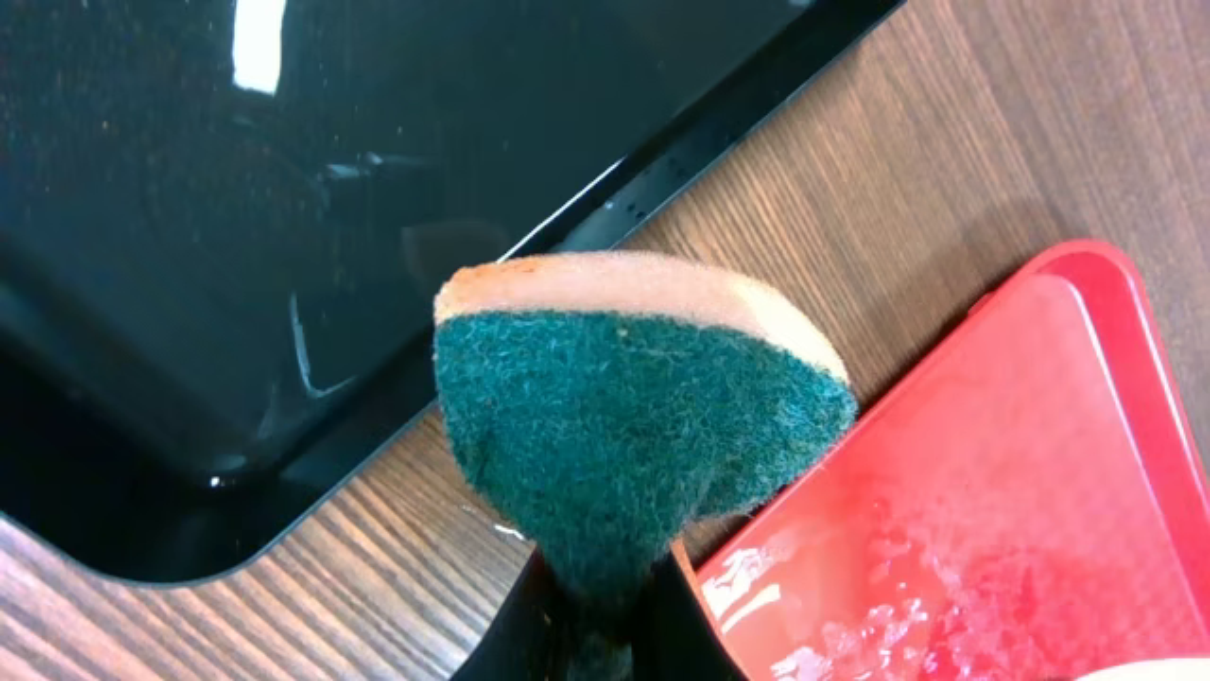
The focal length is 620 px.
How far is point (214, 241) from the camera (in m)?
0.16
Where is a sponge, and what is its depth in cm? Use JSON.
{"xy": [645, 381], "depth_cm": 6.9}
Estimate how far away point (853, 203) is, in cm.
21.9
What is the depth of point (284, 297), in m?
0.16
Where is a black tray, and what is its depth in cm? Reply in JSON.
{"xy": [154, 528], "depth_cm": 14.3}
